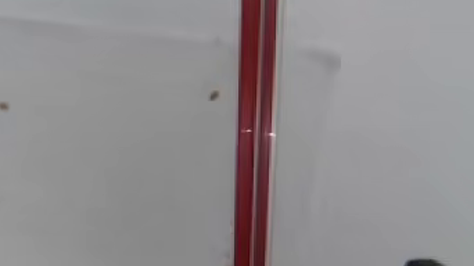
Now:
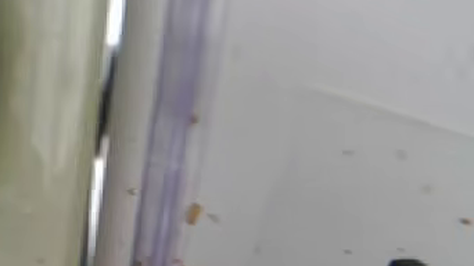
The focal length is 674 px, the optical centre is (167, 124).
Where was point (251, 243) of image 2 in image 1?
out of view
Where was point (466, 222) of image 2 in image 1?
[10, 107]
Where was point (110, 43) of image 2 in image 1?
out of view
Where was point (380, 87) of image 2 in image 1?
out of view
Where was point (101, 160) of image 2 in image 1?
out of view
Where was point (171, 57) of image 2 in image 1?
out of view
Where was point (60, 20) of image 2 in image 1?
out of view
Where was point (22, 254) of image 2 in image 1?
out of view
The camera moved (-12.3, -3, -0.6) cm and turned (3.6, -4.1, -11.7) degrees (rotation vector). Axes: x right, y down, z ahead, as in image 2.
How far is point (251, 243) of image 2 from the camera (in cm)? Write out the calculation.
Match in image 1: out of view, so can't triangulate
Estimated depth ≈ 21.6 cm
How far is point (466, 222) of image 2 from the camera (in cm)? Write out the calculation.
Match in image 1: (10, 107)
Lens distortion: small
With the camera's turn undone = (10, 107) rotated by (-3.6, 4.1, 11.7) degrees = (62, 123)
Shift in x = 62 - 466 = -404 px
Pixels from centre = 62 - 167 = -105 px
Depth = (focal length · move right - pixels from centre · move ahead) / shift = (674 · (-12.3) - (-105) · (-0.6)) / (-404) = (-8290.2 - 63) / (-404) = -8353.2 / (-404) = 20.7 cm
